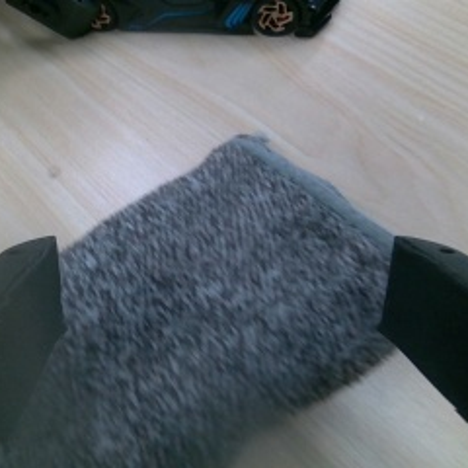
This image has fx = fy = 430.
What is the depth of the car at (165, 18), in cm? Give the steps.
True size ≈ 14.5 cm
Endpoints: (34, 18), (330, 18)
Apparent size = 330 − 34 = 296 px
Depth = focal length × true size ÷ apparent size = 430 × 14.5 ÷ 296 = 21.1 cm
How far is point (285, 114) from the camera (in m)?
0.190
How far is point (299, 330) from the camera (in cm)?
12.6
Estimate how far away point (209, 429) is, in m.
0.112
